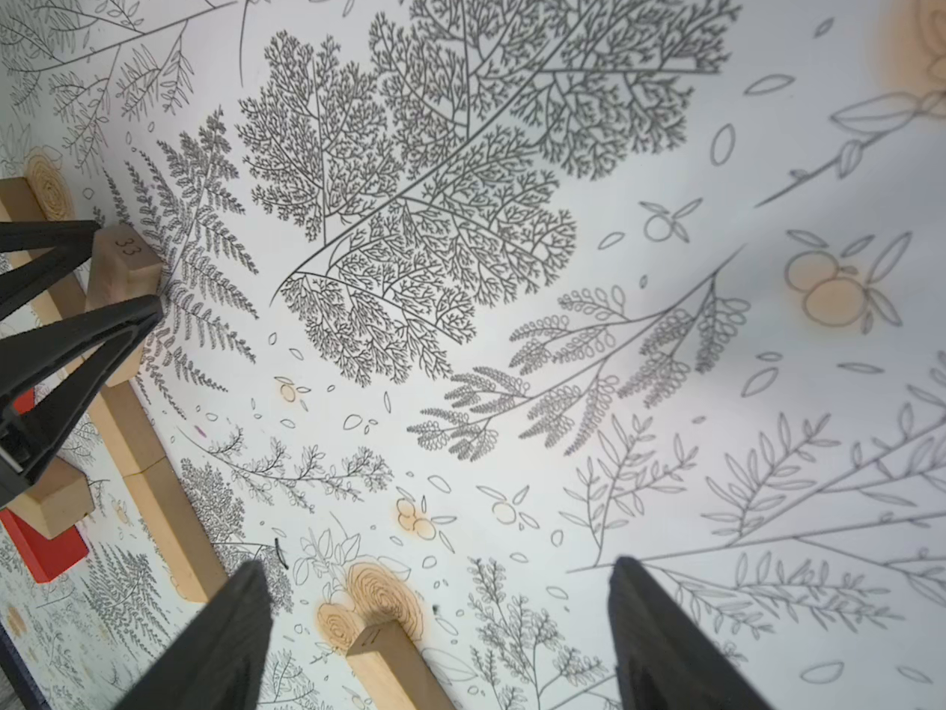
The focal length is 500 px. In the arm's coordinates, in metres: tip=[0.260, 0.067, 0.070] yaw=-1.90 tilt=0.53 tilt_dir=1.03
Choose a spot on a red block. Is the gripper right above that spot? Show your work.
Red block: at (48, 556)
Going straight down, the gripper lands at: (544, 415)
Gap right in the picture ~ -0.343 m
Gap up in the picture ~ -0.209 m
Picture right, in the arm's axes = (cos(yaw), sin(yaw)) = (cos(-1.90), sin(-1.90)) = (-0.323, -0.946)
Picture up, in the arm's axes = (-sin(yaw), cos(yaw)) = (0.946, -0.323)
Move = gap right * picture right + gap up * picture up = -0.343 * (-0.323, -0.946) + (-0.209) * (0.946, -0.323) = (-0.087, 0.392) m
New position = tip + move = (0.260, 0.067) + (-0.087, 0.392) = (0.173, 0.459) m
Length of the move = sqrt((-0.087)**2 + 0.392**2) = 0.402 m
Lined up (within 0.02 m)? 0.402 >= 0.02, so no
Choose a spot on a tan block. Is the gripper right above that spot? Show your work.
Tan block: at (392, 672)
Going straight down, the gripper lands at: (544, 415)
Gap right in the picture ~ -0.048 m
Gap up in the picture ~ -0.120 m
Picture right, in the arm's axes = (cos(yaw), sin(yaw)) = (cos(-1.90), sin(-1.90)) = (-0.323, -0.946)
Picture up, in the arm's axes = (-sin(yaw), cos(yaw)) = (0.946, -0.323)
Move = gap right * picture right + gap up * picture up = -0.048 * (-0.323, -0.946) + (-0.120) * (0.946, -0.323) = (-0.098, 0.084) m
New position = tip + move = (0.260, 0.067) + (-0.098, 0.084) = (0.162, 0.151) m
Length of the move = sqrt((-0.098)**2 + 0.084**2) = 0.129 m
Lined up (within 0.02 m)? 0.129 >= 0.02, so no
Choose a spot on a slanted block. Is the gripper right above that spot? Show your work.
Slanted block: at (53, 503)
Going straight down, the gripper lands at: (544, 415)
Gap right in the picture ~ -0.304 m
Gap up in the picture ~ -0.147 m
Picture right, in the arm's axes = (cos(yaw), sin(yaw)) = (cos(-1.90), sin(-1.90)) = (-0.323, -0.946)
Picture up, in the arm's axes = (-sin(yaw), cos(yaw)) = (0.946, -0.323)
Move = gap right * picture right + gap up * picture up = -0.304 * (-0.323, -0.946) + (-0.147) * (0.946, -0.323) = (-0.041, 0.335) m
New position = tip + move = (0.260, 0.067) + (-0.041, 0.335) = (0.219, 0.402) m
Length of the move = sqrt((-0.041)**2 + 0.335**2) = 0.337 m
Lined up (within 0.02 m)? 0.337 >= 0.02, so no
